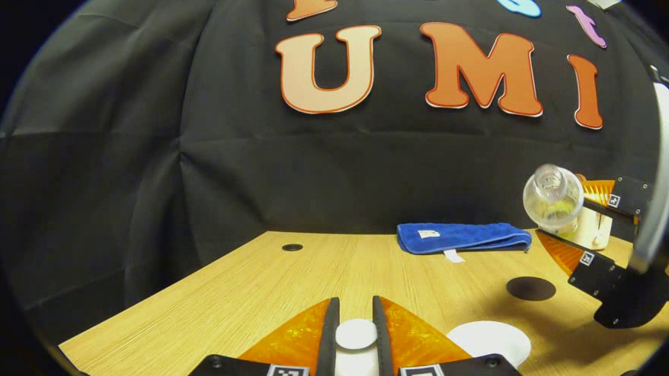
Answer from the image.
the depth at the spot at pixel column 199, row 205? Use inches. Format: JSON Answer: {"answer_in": 25.7}
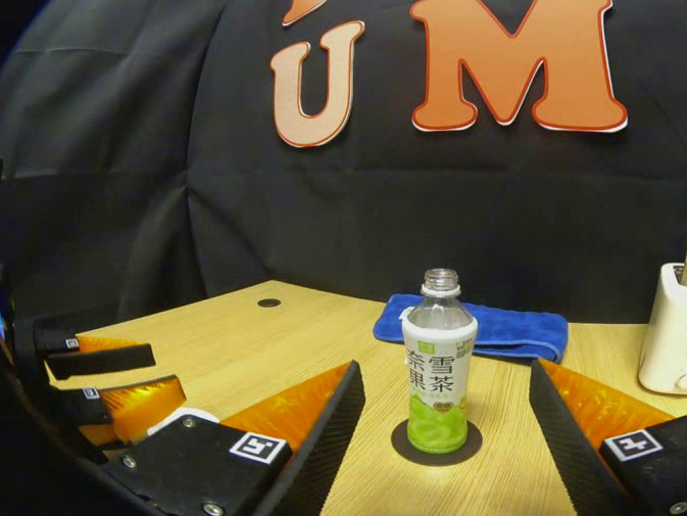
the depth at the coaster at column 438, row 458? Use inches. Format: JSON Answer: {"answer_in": 10.5}
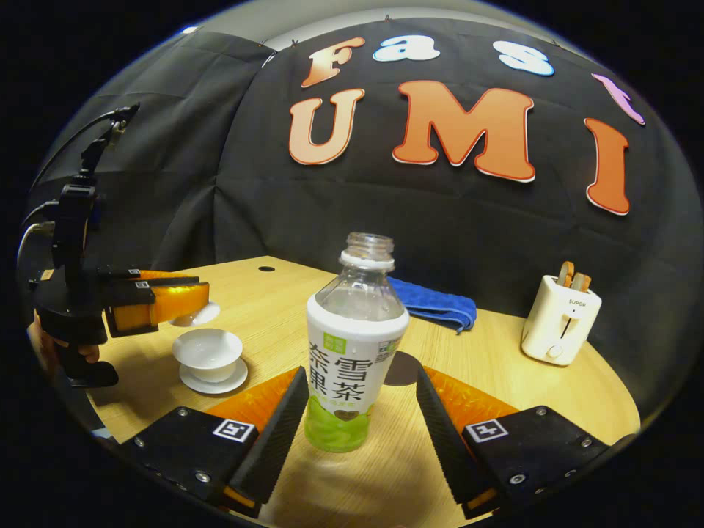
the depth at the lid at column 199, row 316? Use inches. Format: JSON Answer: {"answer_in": 7.9}
